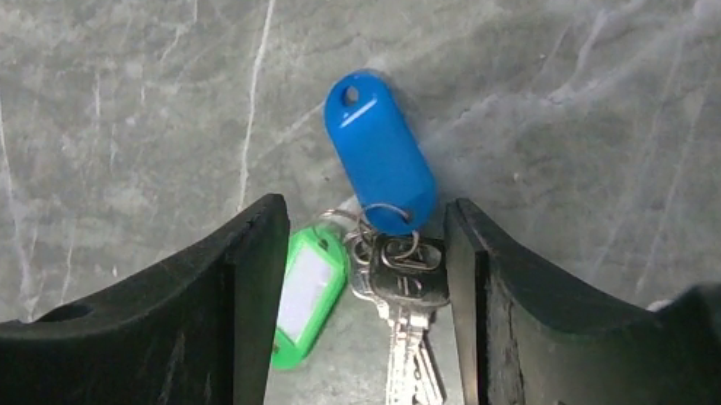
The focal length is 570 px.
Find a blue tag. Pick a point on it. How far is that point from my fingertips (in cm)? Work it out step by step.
Where the fingertips would meet: pixel (376, 202), depth ≈ 14.9 cm
Blue tag: pixel (380, 152), depth ≈ 15.6 cm
Forward = object depth − fingertip depth = 15.6 − 14.9 = 0.7 cm
Right of the fingertips ≈ 0.1 cm
Down from the fingertips ≈ -1.3 cm
Distance = √(forward² + right² + down²) = √(0.7² + 0.1² + (-1.3)²) = 1.5 cm
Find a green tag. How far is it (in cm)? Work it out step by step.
Location: (306, 295)
Edges: (301, 360), (323, 226)
Size in pixels = √((323 − 301)² + (360 − 226)²) = 136 px
Actual size ≈ 4.2 cm
Depth = focal length × actual size ÷ size in pixels = 570 × 4.2 ÷ 136 = 17.6 cm
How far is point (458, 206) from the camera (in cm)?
13.2
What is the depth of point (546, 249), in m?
0.144
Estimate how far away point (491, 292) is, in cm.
8.6
